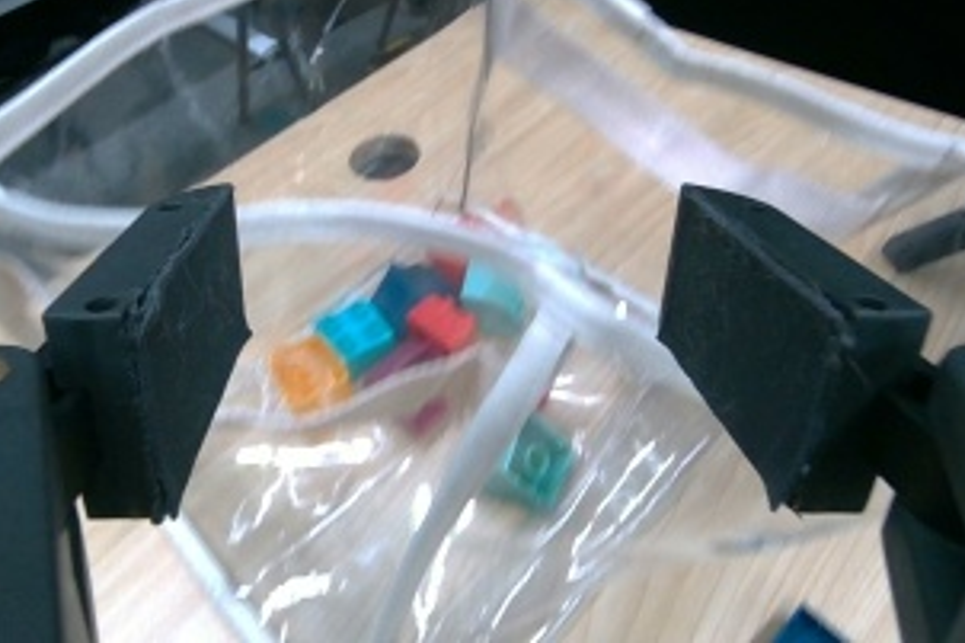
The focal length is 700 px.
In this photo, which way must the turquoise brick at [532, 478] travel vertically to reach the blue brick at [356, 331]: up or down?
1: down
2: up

2

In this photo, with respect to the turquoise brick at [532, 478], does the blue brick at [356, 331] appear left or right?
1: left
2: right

1

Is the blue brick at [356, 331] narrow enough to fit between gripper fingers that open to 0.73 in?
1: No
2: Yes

1

